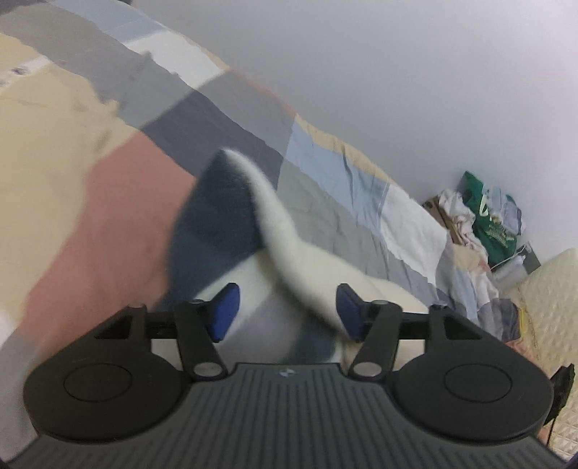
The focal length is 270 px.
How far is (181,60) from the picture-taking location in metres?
0.41

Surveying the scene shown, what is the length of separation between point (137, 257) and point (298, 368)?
0.587 feet

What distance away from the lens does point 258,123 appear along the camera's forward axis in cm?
44.0

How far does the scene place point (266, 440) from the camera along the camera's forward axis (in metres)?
0.04

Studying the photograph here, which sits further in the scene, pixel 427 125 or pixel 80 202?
pixel 427 125

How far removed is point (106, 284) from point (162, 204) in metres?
0.10

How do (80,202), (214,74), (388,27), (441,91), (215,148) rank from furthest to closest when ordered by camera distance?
1. (441,91)
2. (388,27)
3. (214,74)
4. (215,148)
5. (80,202)

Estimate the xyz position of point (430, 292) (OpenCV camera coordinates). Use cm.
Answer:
(28.0, 12.4, 47.7)

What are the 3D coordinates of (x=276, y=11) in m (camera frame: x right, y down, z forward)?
(-0.045, -0.800, 0.751)

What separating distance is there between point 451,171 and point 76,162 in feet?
4.41

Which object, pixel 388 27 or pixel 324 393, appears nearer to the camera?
pixel 324 393

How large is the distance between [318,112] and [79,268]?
103.8 cm

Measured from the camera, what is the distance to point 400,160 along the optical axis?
43.90 inches

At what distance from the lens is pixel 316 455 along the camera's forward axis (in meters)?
0.04

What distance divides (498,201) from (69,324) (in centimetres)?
144.2

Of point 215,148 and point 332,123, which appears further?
point 332,123

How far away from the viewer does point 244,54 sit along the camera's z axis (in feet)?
2.90

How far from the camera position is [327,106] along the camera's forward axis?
1.00 metres

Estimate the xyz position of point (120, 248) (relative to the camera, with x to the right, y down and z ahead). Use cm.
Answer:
(-13.2, 1.4, 18.4)

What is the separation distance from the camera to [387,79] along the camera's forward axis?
879 mm

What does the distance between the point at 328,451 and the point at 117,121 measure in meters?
0.33

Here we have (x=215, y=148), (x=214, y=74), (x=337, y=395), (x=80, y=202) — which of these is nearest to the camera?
(x=337, y=395)

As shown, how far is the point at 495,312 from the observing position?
663 mm
